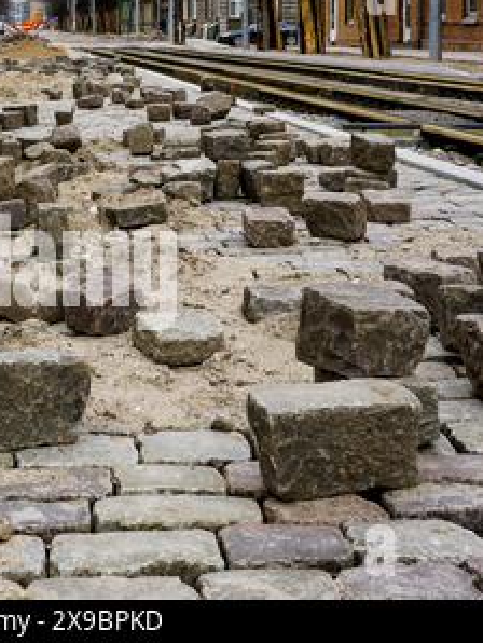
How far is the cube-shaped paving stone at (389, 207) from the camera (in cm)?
812.5
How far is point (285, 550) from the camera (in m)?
3.224
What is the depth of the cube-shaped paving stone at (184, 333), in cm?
495.3
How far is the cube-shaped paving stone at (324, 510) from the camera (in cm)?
346.1
